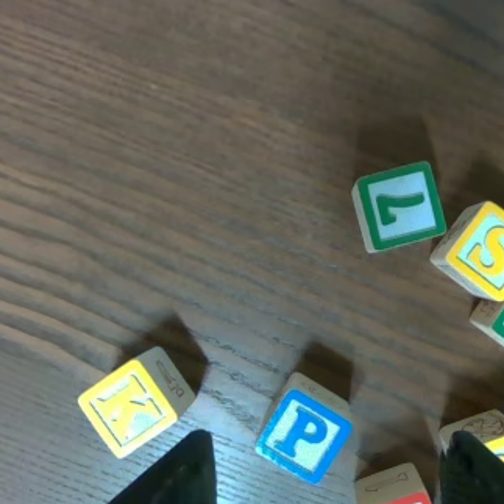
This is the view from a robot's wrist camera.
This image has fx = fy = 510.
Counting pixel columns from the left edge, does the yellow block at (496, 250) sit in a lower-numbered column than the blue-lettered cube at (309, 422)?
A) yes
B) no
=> B)
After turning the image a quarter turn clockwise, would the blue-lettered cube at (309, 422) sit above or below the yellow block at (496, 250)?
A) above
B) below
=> A)
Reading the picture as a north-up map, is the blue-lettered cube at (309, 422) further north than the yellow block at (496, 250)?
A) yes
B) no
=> B)
